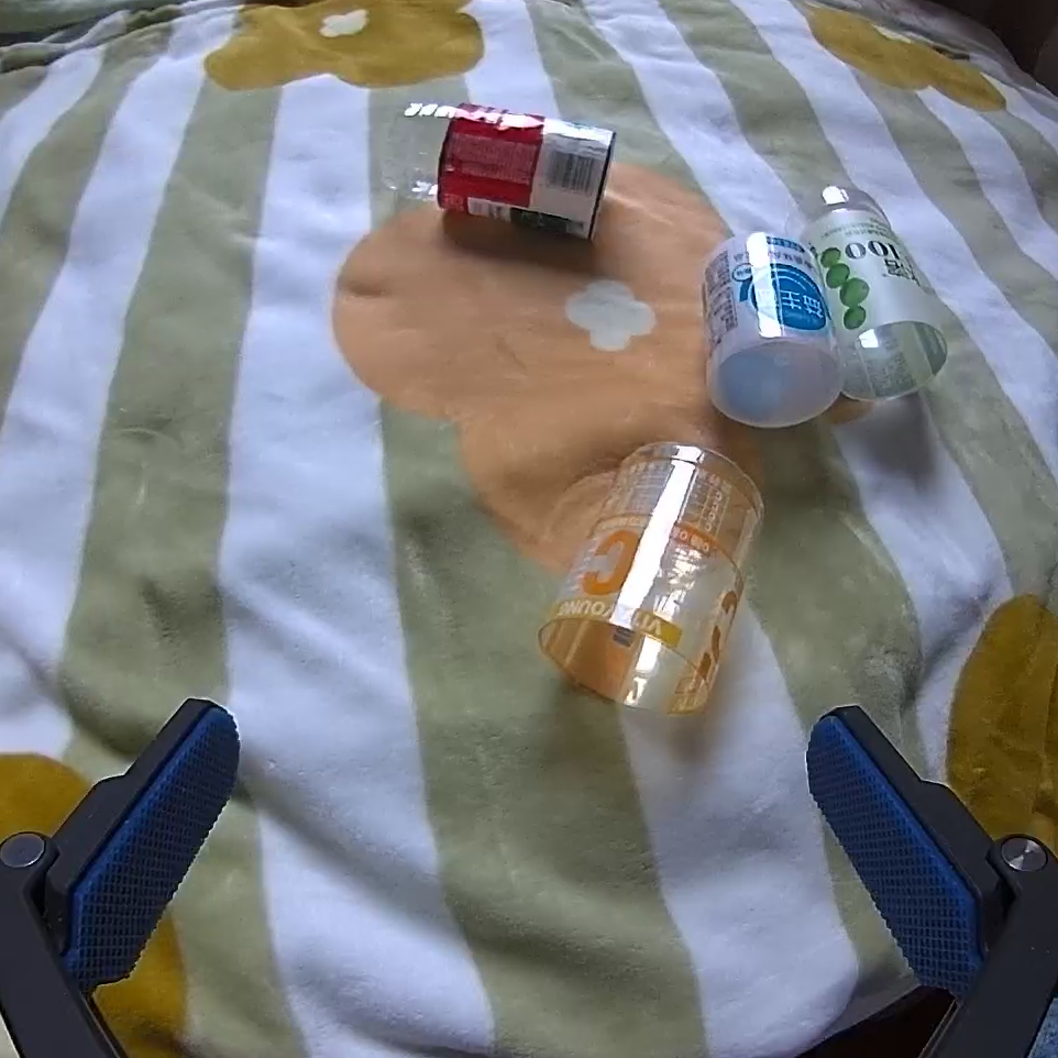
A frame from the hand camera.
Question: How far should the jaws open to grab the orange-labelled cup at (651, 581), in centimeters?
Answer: 5.6 cm, roughly.

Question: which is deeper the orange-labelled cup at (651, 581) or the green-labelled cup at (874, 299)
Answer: The green-labelled cup is further away.

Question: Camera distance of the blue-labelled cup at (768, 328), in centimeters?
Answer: The camera is 25.6 cm from the blue-labelled cup at (768, 328).

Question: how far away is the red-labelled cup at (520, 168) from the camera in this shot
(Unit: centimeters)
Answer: 32.7 cm.

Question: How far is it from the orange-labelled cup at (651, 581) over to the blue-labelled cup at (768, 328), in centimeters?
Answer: I'd say 12.5 cm.

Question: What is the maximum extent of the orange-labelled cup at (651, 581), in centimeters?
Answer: I'd say 9.6 cm.

